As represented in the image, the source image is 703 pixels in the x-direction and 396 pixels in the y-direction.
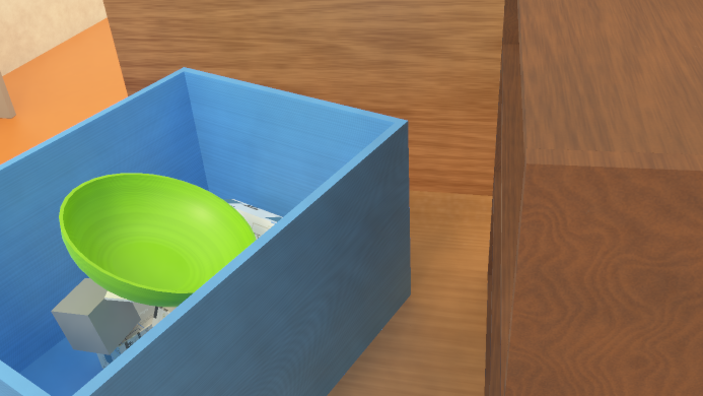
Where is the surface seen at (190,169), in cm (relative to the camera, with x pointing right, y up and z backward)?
(-20.0, 3.6, -83.8)

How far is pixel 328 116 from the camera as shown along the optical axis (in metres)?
0.693

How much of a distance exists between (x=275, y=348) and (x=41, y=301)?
0.298m

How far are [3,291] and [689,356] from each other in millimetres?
624

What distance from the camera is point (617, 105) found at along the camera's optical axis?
23.1cm

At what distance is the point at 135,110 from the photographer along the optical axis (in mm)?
739

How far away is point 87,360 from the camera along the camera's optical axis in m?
0.713

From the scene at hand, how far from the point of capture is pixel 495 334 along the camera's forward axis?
1.711 feet

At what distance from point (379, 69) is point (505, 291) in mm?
733

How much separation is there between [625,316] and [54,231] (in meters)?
0.608

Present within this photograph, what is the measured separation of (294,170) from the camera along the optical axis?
0.764 metres

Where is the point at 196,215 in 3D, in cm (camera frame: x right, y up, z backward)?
(-15.2, -1.7, -66.6)

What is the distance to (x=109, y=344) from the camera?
609 millimetres

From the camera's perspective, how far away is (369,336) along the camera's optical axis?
712 millimetres

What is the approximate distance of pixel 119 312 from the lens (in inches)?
24.41

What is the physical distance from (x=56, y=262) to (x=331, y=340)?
305mm

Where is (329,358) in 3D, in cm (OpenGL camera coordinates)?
(-2.1, -15.1, -64.7)
